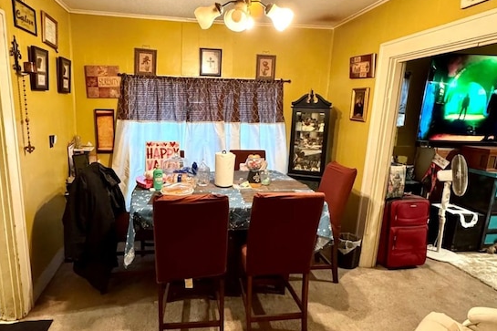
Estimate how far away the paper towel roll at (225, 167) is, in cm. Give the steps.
Endpoints: (225, 150), (222, 188)
Actual size ≈ 30.5 cm
Size in pixels = √((225 - 222)² + (188 - 150)²) = 38 px
Focal length ≈ 310 px
Depth = focal length · actual size / size in pixels = 310 · 30.5 / 38 = 248.8 cm
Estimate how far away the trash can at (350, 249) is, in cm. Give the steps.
Endpoints: (350, 233), (348, 269)
Actual size ≈ 35.0 cm
Size in pixels = √((350 - 348)² + (269 - 233)²) = 36 px
Depth = focal length · actual size / size in pixels = 310 · 35.0 / 36 = 301.4 cm
